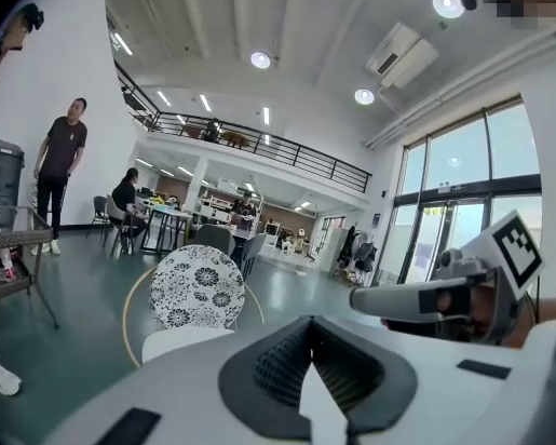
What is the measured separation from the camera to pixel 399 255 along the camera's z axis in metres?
3.46

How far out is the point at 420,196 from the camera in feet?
10.49

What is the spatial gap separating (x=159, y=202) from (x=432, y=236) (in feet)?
18.15

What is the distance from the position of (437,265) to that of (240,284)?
3833 millimetres

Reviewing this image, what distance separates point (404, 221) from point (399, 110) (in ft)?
11.13

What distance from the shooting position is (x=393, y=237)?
153.28 inches

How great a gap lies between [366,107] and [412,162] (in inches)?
97.65

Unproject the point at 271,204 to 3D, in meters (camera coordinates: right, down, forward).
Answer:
(-0.265, -0.719, 6.624)

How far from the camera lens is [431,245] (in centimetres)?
263.2

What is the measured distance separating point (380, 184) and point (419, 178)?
1.31m

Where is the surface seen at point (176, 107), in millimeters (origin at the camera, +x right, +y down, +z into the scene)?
(-3800, -4194, 5054)

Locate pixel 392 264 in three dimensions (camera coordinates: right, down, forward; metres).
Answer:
(3.040, 1.088, 3.618)

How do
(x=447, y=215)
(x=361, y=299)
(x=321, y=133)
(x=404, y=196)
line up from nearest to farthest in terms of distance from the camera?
(x=361, y=299) < (x=447, y=215) < (x=404, y=196) < (x=321, y=133)

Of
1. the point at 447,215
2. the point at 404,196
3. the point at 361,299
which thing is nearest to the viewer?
the point at 361,299

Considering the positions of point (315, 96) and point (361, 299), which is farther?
point (315, 96)

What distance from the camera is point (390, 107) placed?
3668mm

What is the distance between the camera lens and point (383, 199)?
4293 millimetres

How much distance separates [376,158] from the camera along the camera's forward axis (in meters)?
5.22

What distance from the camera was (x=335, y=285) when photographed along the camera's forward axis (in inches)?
143.41

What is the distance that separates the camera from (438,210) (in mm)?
2657

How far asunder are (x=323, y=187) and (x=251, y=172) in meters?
2.37

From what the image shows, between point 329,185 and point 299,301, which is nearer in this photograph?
point 299,301
